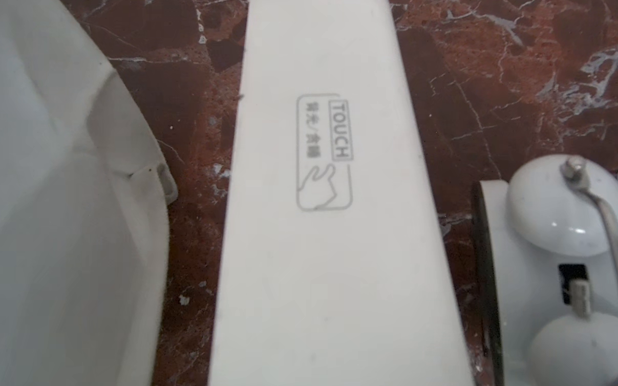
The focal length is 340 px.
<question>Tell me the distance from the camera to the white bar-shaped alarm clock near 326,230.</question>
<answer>It's about 3.0 in away.</answer>
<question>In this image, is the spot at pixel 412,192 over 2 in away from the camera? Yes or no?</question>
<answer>yes</answer>
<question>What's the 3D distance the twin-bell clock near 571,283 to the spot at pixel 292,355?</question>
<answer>I'd say 3.5 in.</answer>
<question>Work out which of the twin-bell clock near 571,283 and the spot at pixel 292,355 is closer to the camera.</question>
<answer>The spot at pixel 292,355 is in front.</answer>
